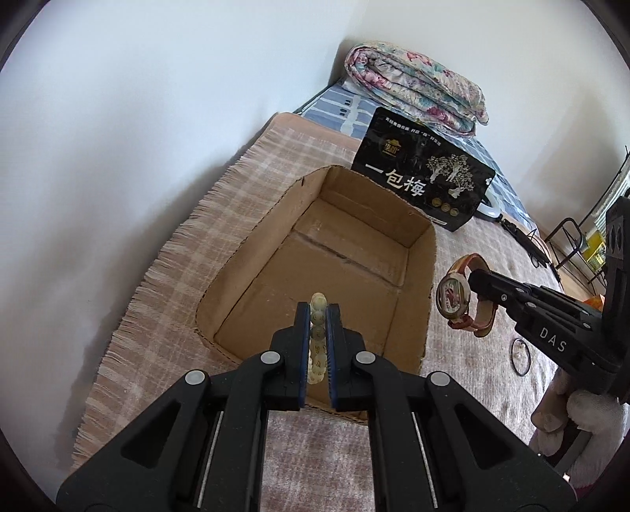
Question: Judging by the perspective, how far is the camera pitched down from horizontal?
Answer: ~52 degrees.

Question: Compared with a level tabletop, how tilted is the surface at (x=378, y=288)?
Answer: ~3 degrees.

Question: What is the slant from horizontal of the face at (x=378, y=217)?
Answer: ~80 degrees.

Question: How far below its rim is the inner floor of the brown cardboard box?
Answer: ~55 millimetres.

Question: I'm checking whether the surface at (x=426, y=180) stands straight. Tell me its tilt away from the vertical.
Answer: ~13 degrees.

